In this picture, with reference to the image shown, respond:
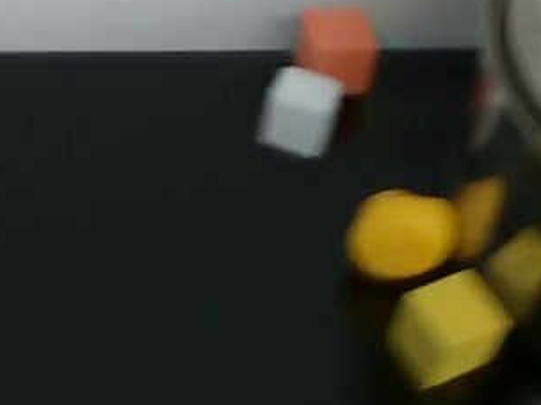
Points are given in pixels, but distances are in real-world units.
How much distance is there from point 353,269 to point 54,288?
0.142 meters

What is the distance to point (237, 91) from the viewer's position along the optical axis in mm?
602

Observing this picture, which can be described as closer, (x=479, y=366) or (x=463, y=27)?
(x=479, y=366)

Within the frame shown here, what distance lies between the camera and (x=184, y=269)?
507 millimetres

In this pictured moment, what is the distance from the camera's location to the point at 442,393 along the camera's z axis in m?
0.475

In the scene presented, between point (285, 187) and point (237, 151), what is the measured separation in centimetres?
3.4

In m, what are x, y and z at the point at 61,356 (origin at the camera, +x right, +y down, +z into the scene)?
(-0.090, 0.066, 0.464)

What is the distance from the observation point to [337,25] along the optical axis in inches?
24.20

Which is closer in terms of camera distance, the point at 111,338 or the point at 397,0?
the point at 111,338

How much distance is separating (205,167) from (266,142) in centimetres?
3.9

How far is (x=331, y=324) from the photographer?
496mm

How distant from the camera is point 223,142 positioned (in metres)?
0.571

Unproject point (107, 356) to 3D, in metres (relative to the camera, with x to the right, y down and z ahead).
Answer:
(-0.071, 0.067, 0.467)

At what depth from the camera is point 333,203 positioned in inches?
21.69

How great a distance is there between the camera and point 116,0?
0.627 meters

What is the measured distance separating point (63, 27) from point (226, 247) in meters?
0.192

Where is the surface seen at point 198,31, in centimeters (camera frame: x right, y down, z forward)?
(-4.2, -10.0, 64.8)

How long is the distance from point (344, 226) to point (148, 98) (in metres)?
0.131

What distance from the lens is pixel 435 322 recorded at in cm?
46.4

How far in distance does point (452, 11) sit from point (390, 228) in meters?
0.214
